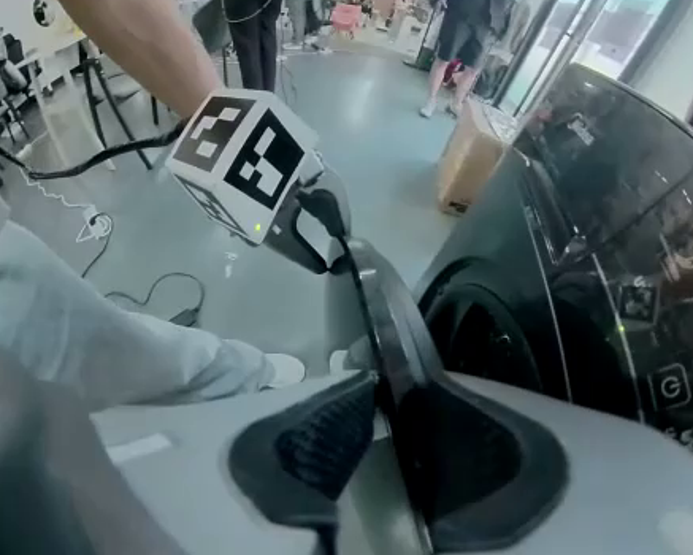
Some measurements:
Comparing the spot at pixel (286, 262) and the spot at pixel (233, 72), the more distant object is the spot at pixel (233, 72).
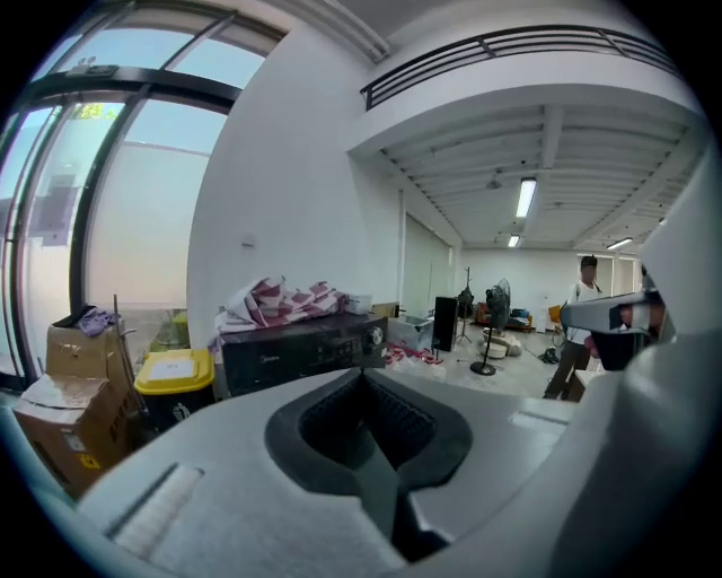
Comparing the spot at pixel (302, 334) and the spot at pixel (413, 330), the more distant object is the spot at pixel (413, 330).
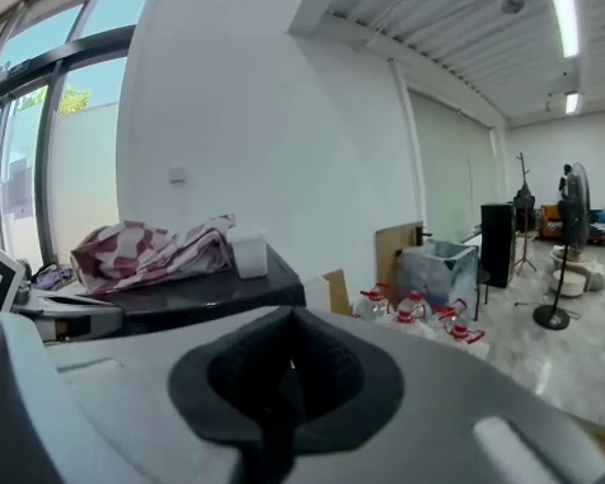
Comparing the machine at (202, 290) and the spot at pixel (254, 50), the more distant object is the spot at pixel (254, 50).
